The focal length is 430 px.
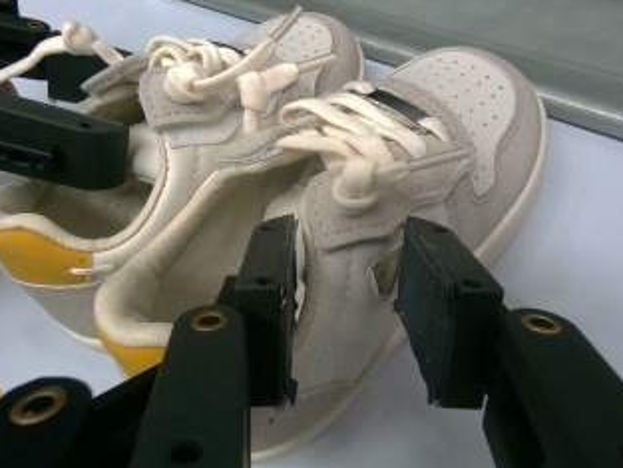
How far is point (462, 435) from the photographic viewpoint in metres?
0.12

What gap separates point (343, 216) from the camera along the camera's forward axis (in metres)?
0.09

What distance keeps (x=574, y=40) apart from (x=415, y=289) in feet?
0.53

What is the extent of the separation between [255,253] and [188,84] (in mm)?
60

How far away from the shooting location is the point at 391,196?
3.83 inches

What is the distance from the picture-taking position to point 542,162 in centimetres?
15.2

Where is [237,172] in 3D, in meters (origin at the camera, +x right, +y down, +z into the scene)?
(-0.018, -0.015, 0.107)

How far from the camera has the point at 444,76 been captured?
0.14 meters

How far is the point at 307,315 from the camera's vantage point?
0.09 meters

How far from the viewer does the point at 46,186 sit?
0.421 feet

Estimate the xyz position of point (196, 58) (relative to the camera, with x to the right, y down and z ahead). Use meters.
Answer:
(-0.036, -0.054, 0.133)

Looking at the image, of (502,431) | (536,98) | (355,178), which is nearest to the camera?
(502,431)

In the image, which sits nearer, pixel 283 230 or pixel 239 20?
pixel 283 230

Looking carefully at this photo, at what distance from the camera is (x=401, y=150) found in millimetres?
102

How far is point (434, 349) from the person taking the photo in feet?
0.26

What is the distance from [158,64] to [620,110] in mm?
164

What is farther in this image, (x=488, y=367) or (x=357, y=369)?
(x=357, y=369)

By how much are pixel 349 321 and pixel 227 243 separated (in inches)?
1.73

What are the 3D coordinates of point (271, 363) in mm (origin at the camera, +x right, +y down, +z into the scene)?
(-7, 23, 76)

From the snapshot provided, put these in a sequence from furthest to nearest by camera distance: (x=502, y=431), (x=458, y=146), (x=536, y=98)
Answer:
(x=536, y=98) > (x=458, y=146) > (x=502, y=431)

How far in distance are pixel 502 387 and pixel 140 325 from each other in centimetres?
7.1

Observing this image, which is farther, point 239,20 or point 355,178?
point 239,20

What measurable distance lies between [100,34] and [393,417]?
0.30m
